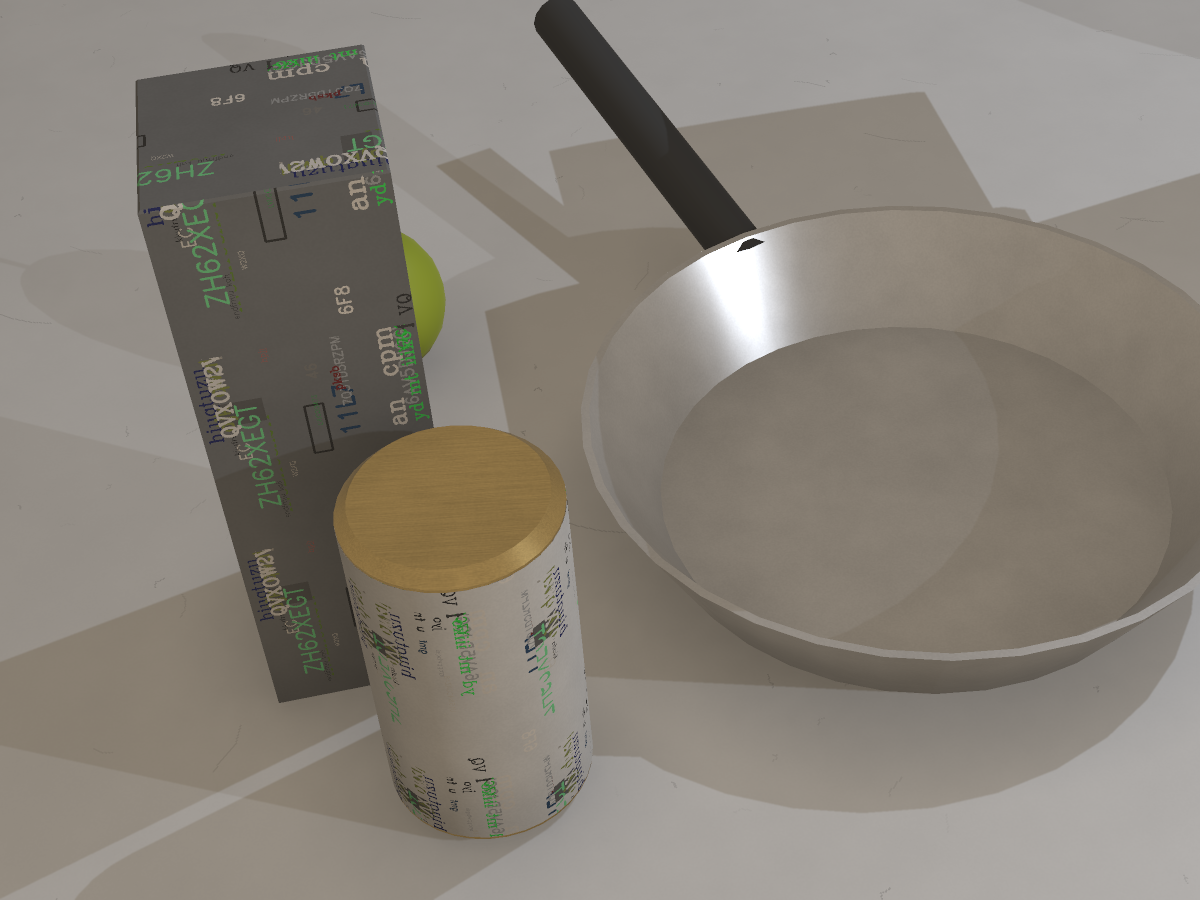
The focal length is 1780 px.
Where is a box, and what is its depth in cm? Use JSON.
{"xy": [284, 321], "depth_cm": 50.0}
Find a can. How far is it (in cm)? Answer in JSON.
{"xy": [469, 626], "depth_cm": 48.8}
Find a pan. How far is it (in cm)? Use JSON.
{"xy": [893, 424], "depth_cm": 68.3}
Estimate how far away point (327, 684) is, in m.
0.603
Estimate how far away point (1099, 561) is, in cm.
62.4
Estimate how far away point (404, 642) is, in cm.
49.6
